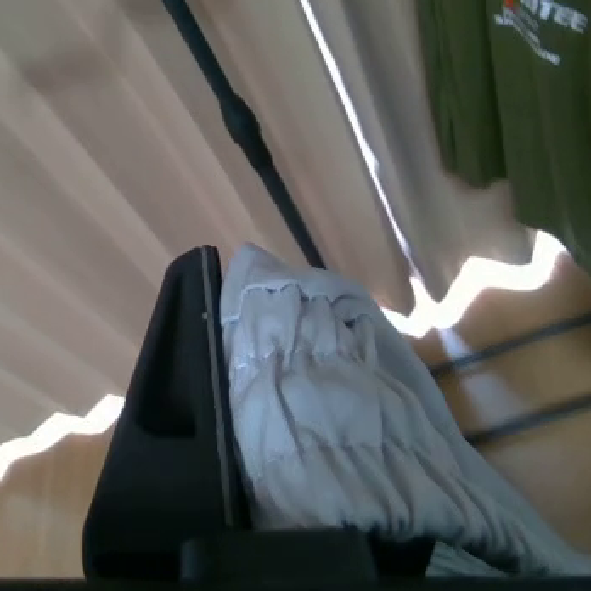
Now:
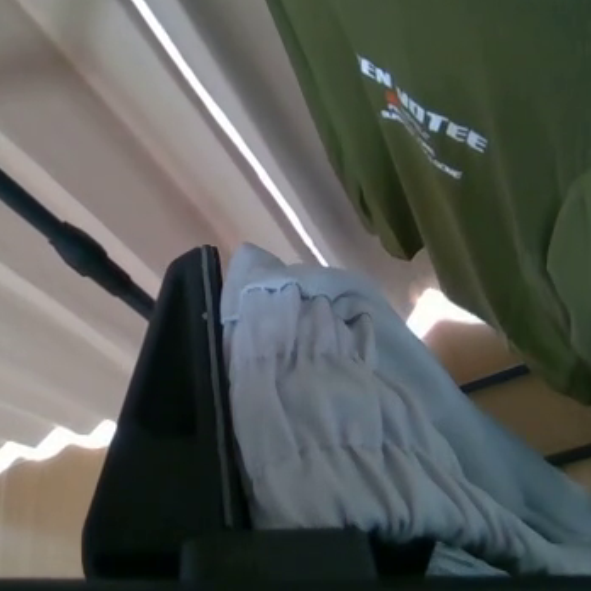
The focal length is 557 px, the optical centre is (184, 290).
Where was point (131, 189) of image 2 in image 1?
hidden
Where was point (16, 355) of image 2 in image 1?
[97, 303]
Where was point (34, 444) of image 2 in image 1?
[83, 414]
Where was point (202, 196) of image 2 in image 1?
[305, 140]
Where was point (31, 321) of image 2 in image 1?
[122, 264]
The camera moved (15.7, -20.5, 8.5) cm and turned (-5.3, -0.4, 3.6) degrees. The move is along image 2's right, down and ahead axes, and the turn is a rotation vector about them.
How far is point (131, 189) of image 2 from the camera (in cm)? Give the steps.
Same point in image 1: hidden, so can't triangulate
Depth ≈ 77.8 cm
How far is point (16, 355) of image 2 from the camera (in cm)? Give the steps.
Same point in image 1: (97, 303)
Lens distortion: small
Corrected for the turn = (97, 303) rotated by (5.3, 0.4, -3.6) degrees = (100, 257)
Parallax in y = 257 - 355 = -98 px
Pixels from centre = 257 - 290 = -33 px
Depth = (focal length × move down - pixels from centre × move ahead) / parallax = (557 × (-20.5) - (-33) × 8.5) / (-98) = (-11418.5 - (-280.5)) / (-98) = -11138 / (-98) = 113.7 cm
